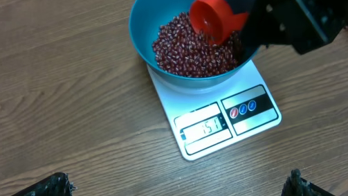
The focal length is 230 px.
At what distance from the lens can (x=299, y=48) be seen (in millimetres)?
178

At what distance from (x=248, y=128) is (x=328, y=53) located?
20.2cm

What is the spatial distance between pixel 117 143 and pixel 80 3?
28.8cm

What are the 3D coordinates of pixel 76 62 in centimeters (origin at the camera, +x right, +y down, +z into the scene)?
(-16.7, -5.9, 38.8)

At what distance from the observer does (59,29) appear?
0.418 meters

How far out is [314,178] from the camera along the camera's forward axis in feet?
0.964

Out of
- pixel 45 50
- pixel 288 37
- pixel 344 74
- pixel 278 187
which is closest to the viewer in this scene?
pixel 288 37

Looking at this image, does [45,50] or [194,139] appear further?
[45,50]

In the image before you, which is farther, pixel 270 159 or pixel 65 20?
pixel 65 20

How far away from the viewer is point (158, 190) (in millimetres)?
301

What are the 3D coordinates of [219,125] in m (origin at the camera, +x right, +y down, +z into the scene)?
(0.063, 0.038, 0.313)

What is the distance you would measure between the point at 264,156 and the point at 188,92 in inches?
5.50

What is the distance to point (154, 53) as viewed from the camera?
1.093 feet

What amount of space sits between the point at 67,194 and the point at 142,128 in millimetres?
241

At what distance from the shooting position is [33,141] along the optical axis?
0.338 meters

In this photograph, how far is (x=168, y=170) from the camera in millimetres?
310

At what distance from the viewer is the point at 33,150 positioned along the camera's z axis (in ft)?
1.091
